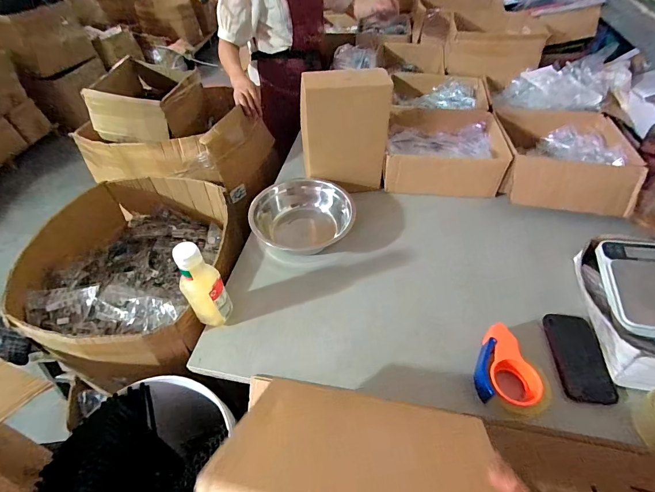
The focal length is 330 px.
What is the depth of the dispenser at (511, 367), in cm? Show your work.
Opposite edges: (507, 327), (507, 404)
True size ≈ 13.5 cm
Size in the image = 404 − 327 = 77 px
Distance = focal length × true size / size in the image = 330 × 13.5 / 77 = 57.9 cm
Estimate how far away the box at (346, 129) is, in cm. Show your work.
Opposite edges: (351, 69), (351, 191)
True size ≈ 31.4 cm
Size in the image = 191 − 69 = 122 px
Distance = focal length × true size / size in the image = 330 × 31.4 / 122 = 84.9 cm
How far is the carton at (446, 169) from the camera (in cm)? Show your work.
Opposite edges: (385, 157), (513, 157)
True size ≈ 38.5 cm
Size in the image = 513 − 385 = 128 px
Distance = focal length × true size / size in the image = 330 × 38.5 / 128 = 99.3 cm
